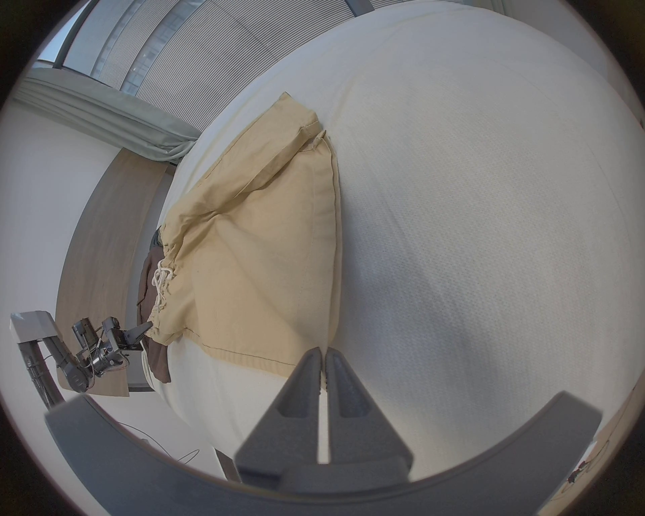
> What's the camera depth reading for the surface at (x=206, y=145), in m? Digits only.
0.554
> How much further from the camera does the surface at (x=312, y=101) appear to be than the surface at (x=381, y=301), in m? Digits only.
0.106
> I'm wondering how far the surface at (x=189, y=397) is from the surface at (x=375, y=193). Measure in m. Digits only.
0.429
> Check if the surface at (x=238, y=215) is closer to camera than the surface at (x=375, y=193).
Nope
